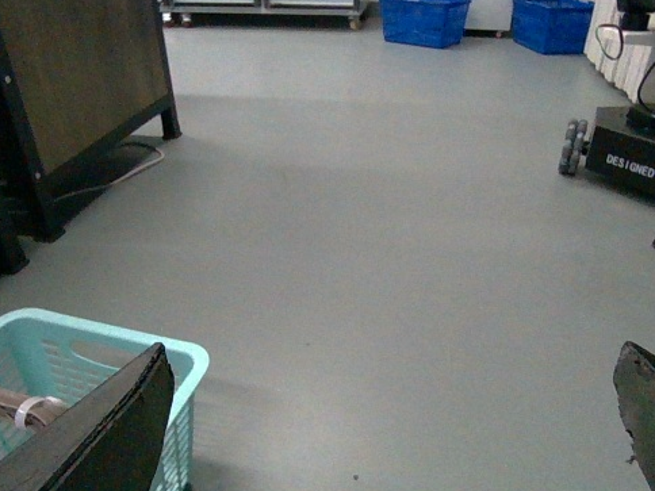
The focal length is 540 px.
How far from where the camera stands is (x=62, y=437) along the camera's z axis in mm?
75

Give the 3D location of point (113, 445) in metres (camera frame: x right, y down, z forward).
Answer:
(-0.031, 0.029, 0.080)

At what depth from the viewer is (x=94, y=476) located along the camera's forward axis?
75mm

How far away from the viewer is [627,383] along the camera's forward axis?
94 millimetres

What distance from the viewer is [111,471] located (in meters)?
0.080

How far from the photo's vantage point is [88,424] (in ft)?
0.253

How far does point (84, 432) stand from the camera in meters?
0.075

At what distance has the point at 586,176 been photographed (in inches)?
58.07

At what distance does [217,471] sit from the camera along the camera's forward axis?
0.710 meters

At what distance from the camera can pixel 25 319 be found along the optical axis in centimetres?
64.9
